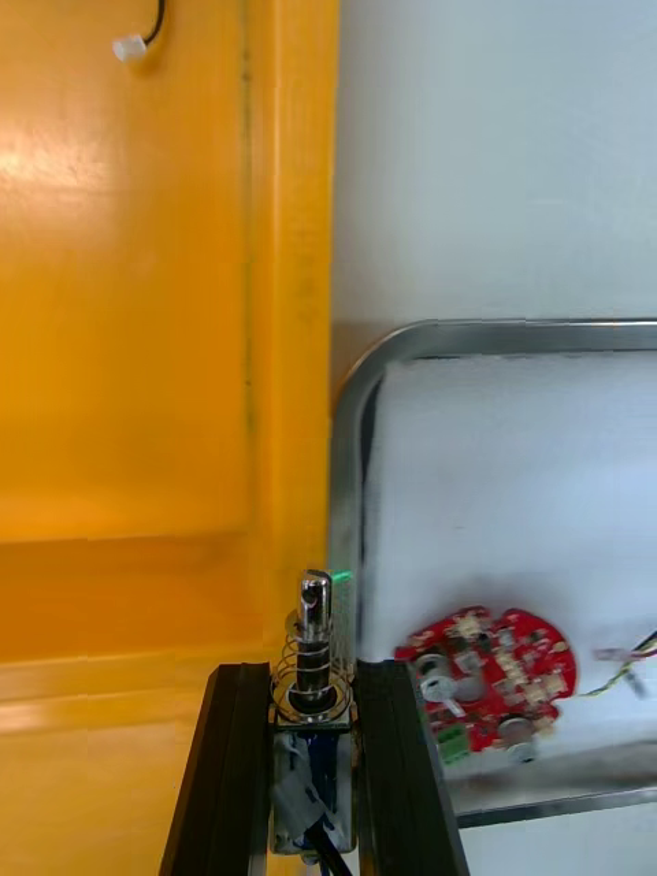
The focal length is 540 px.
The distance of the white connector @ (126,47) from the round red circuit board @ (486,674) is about 29.4 centimetres.
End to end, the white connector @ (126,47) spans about 1.0 centimetres.
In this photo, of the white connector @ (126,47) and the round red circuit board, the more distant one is the round red circuit board.
